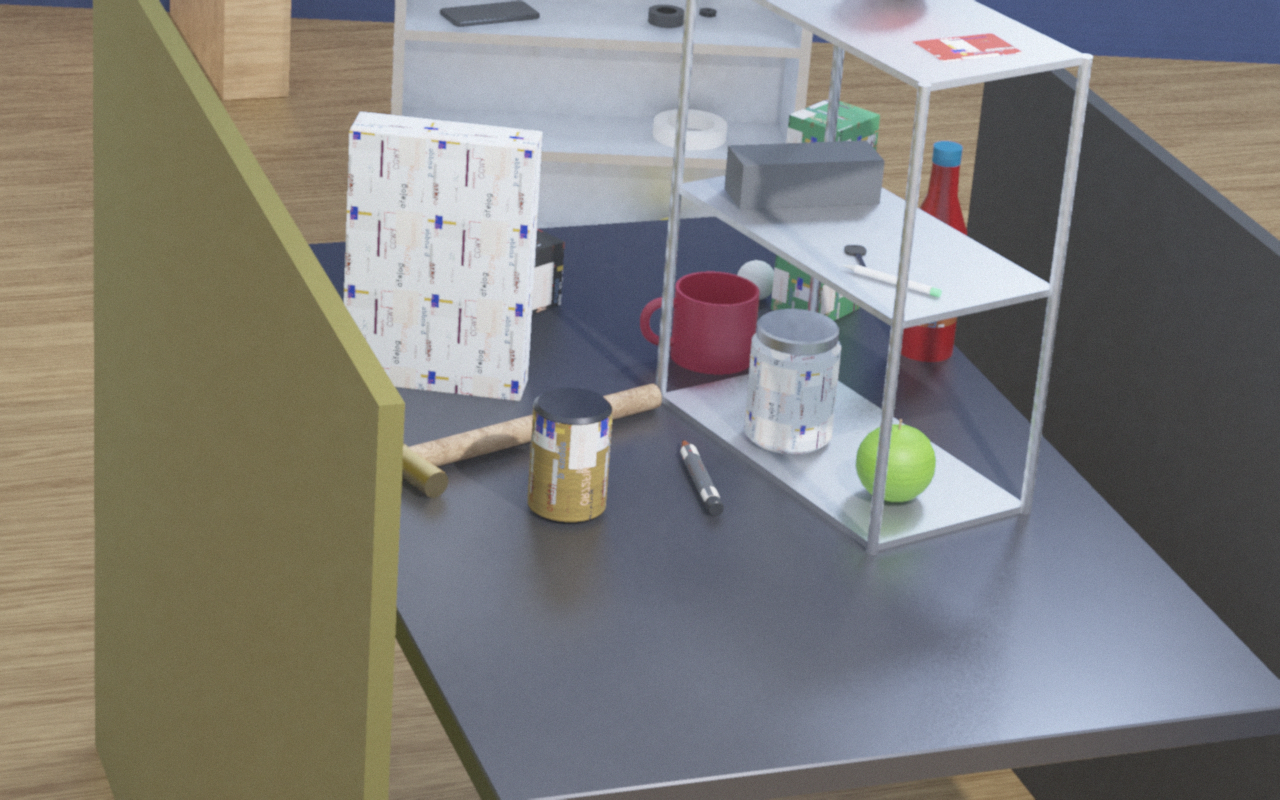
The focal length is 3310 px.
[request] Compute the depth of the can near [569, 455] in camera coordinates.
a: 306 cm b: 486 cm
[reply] a: 306 cm
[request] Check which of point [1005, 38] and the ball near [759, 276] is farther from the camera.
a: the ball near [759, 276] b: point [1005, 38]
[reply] a: the ball near [759, 276]
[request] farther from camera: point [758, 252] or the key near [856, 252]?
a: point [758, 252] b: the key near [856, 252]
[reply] a: point [758, 252]
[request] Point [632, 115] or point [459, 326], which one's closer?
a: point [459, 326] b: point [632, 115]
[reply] a: point [459, 326]
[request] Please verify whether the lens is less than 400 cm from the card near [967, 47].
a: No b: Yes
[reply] b: Yes
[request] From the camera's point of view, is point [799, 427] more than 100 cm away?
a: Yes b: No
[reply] a: Yes
